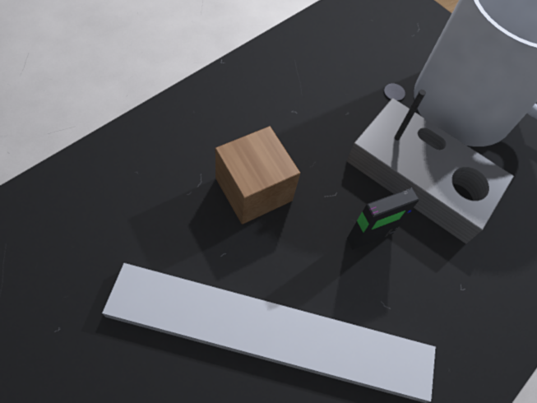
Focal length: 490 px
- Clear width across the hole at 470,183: 2.9 centimetres
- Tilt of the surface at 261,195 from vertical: 0°
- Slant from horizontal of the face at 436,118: 90°
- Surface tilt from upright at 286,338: 90°
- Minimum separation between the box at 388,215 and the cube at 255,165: 4.8 centimetres
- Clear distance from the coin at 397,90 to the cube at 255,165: 12.3 centimetres
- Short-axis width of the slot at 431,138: 1.3 centimetres
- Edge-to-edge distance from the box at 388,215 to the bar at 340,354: 5.4 centimetres
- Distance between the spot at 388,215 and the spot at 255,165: 9.2 centimetres
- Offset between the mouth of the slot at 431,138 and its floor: 1.2 centimetres
